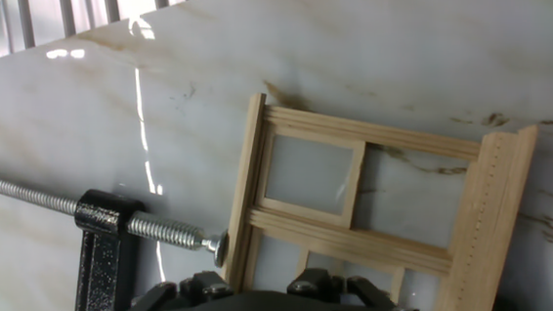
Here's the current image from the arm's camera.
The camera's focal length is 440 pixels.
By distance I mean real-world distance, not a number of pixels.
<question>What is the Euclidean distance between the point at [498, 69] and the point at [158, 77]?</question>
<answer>8.2 inches</answer>
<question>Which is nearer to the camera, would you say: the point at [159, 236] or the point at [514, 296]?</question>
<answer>The point at [514, 296]</answer>
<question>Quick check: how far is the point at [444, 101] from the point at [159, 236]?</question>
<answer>7.5 inches</answer>
